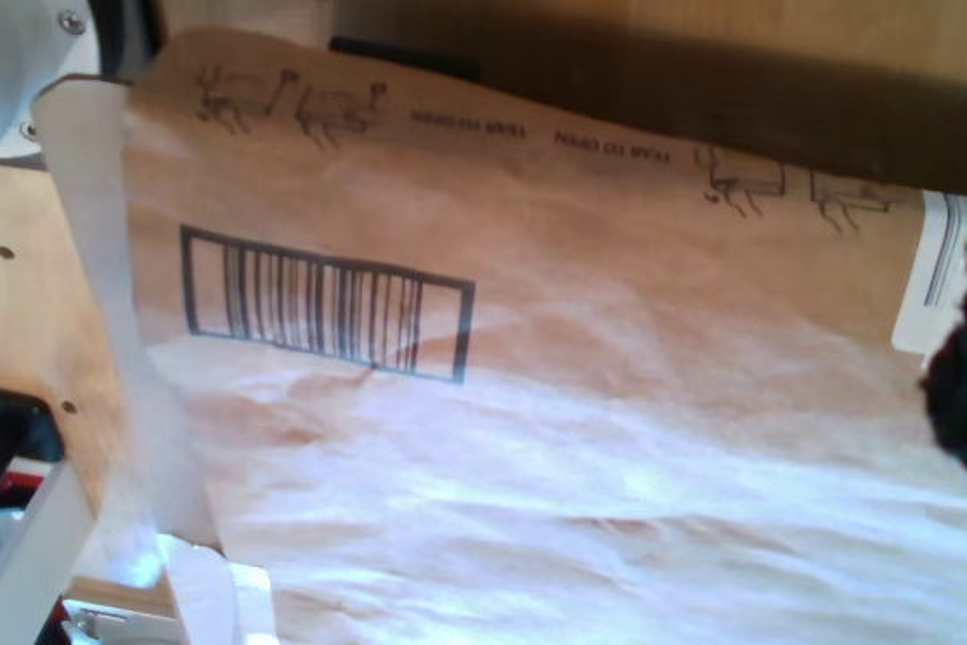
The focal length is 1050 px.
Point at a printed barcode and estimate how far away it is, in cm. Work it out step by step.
Location: (385, 316)
Endpoints: (185, 279), (469, 333)
Size in the image = √((469 − 185)² + (333 − 279)²) = 289 px
True size ≈ 7.3 cm
Depth = focal length × true size ÷ size in the image = 1050 × 7.3 ÷ 289 = 26.5 cm
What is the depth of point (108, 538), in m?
0.568
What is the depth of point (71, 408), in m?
0.497
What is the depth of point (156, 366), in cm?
29.6
